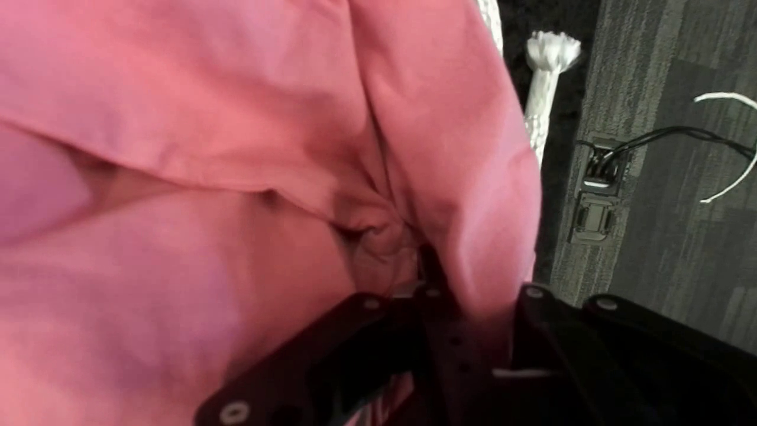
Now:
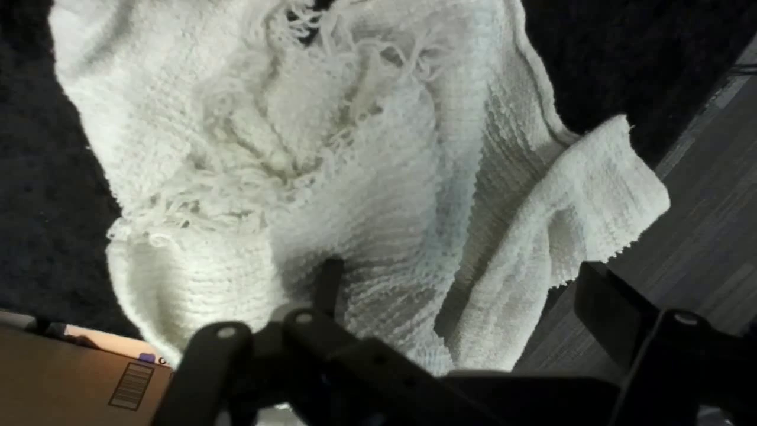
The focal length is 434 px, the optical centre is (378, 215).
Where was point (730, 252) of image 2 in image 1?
[721, 281]
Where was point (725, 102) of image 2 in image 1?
[643, 166]
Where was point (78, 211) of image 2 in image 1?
out of view
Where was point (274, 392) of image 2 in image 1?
on the gripper
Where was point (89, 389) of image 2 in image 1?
out of view
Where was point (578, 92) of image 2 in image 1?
out of view
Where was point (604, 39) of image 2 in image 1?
out of view
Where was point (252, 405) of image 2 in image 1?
on the gripper
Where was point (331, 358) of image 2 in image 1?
on the gripper
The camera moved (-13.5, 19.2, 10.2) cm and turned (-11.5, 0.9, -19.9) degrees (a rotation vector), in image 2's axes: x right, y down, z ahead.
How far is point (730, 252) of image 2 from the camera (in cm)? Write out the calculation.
Same point in image 1: (721, 281)
Lens distortion: small
With the camera's turn undone = (721, 281) rotated by (11.5, -0.9, 19.9) degrees = (672, 301)
Parallax in x = 672 − 730 = -58 px
Pixels from centre = 672 − 378 = 294 px
Depth = (focal length × move right − pixels from centre × move ahead) ÷ parallax = (434 × (-13.5) − 294 × 10.2) ÷ (-58) = (-5859 − 2998.8) ÷ (-58) = -8857.8 ÷ (-58) = 152.7 cm
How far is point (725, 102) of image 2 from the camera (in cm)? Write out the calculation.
Same point in image 1: (643, 166)
Lens distortion: small
With the camera's turn undone = (643, 166) rotated by (11.5, -0.9, 19.9) degrees = (655, 173)
Parallax in y = 173 − 102 = 71 px
Pixels from centre = 173 − 215 = -42 px
Depth = (focal length × move down − pixels from centre × move ahead) ÷ parallax = (434 × 19.2 − (-42) × 10.2) ÷ 71 = (8332.8 − (-428.4)) ÷ 71 = 8761.2 ÷ 71 = 123.4 cm
